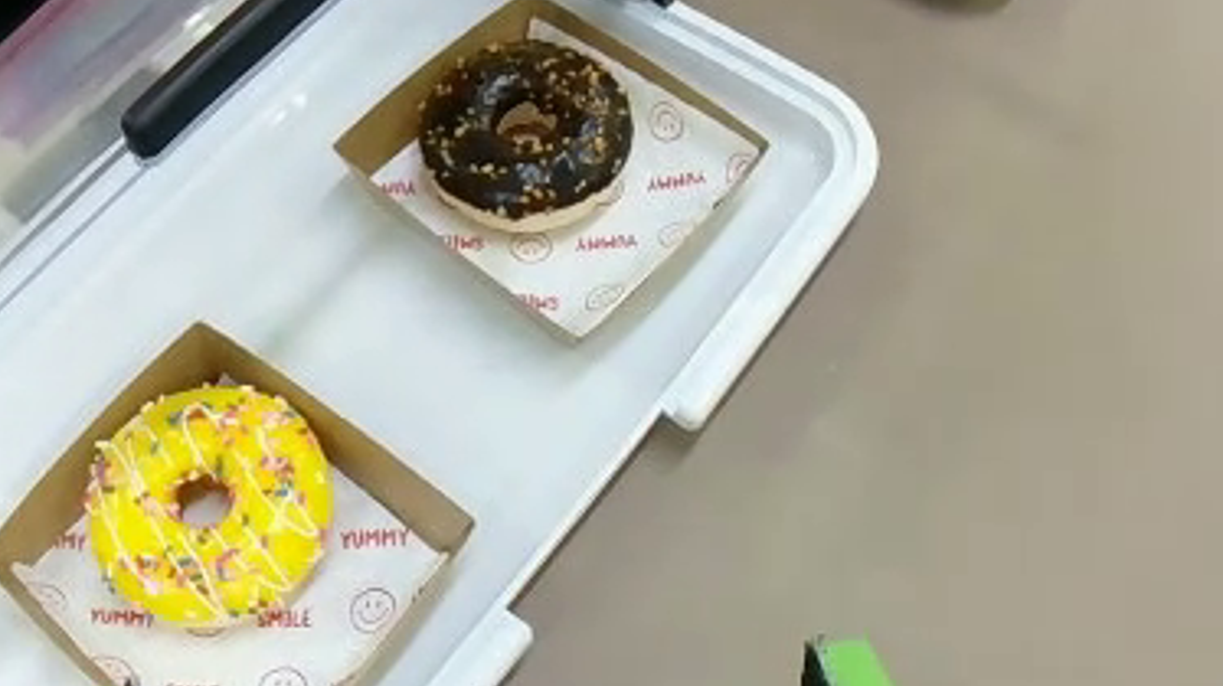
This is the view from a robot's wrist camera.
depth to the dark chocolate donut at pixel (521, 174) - 0.49 meters
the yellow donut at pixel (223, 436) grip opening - 0.09 meters
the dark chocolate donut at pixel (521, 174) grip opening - 0.09 meters
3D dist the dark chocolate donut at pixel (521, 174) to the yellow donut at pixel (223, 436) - 0.16 meters
